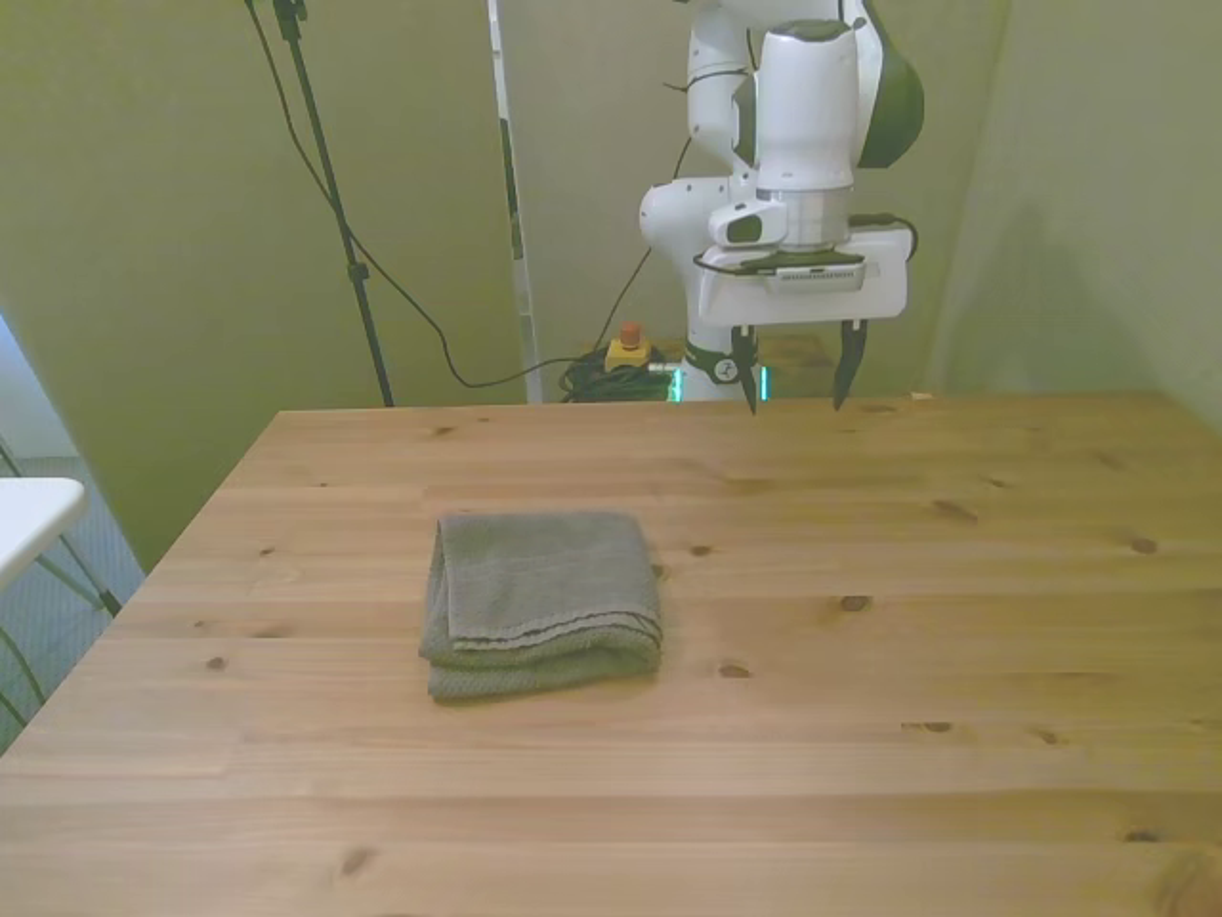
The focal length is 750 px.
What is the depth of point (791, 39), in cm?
60.7
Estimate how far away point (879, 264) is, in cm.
69.5
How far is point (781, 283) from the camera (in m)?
0.704
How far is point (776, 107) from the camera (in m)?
0.626
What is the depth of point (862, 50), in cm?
73.4
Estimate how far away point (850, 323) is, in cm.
72.6
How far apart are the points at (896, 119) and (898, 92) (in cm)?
2.3
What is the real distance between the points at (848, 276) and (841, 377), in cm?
10.3
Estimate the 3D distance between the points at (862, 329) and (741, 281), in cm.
13.0
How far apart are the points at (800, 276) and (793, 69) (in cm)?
17.5
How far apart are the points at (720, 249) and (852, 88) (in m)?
0.164
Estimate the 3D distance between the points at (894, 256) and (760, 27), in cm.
33.9
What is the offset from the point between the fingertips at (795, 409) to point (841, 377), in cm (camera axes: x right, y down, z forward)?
3.9, -3.1, -2.9
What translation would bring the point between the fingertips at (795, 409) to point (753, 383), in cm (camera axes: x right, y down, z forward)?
-4.8, -2.6, -2.3
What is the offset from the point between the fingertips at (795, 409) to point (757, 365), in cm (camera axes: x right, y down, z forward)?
-4.6, -4.2, -3.2
